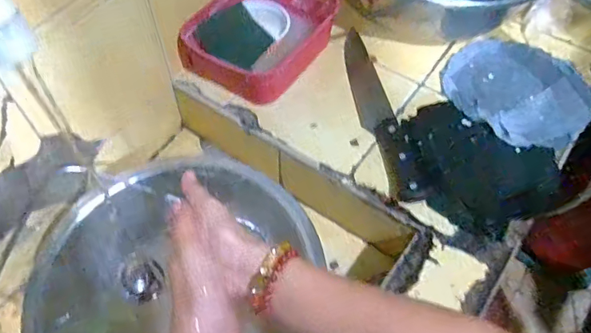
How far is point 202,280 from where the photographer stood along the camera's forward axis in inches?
13.79

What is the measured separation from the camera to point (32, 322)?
19.76 inches

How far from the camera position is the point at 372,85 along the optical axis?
669mm

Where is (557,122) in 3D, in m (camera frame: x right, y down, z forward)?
(0.329, -0.055, 0.629)

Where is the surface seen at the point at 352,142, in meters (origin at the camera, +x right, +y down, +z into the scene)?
(0.073, -0.031, 0.625)

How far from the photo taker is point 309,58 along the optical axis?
2.217ft

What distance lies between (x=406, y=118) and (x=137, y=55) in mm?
357

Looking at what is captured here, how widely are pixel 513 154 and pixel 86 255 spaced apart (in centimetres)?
53.7

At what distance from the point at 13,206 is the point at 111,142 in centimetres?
14.5

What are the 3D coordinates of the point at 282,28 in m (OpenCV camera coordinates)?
(-0.019, -0.195, 0.677)

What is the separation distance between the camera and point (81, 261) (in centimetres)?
54.4

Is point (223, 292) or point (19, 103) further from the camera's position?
point (19, 103)

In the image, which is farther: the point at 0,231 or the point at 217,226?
the point at 0,231

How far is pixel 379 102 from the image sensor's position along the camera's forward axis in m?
0.653

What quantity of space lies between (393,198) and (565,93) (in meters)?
0.283

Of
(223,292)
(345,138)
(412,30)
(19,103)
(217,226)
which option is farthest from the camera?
(412,30)

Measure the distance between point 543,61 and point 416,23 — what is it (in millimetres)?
182

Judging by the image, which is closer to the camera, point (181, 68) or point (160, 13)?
point (160, 13)

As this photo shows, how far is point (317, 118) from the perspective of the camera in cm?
64.7

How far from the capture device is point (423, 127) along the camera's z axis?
2.087ft

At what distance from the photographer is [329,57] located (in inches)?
27.18

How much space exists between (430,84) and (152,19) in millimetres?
381

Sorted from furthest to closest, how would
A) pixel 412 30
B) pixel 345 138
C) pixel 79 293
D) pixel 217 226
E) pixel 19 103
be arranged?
pixel 412 30, pixel 345 138, pixel 79 293, pixel 19 103, pixel 217 226
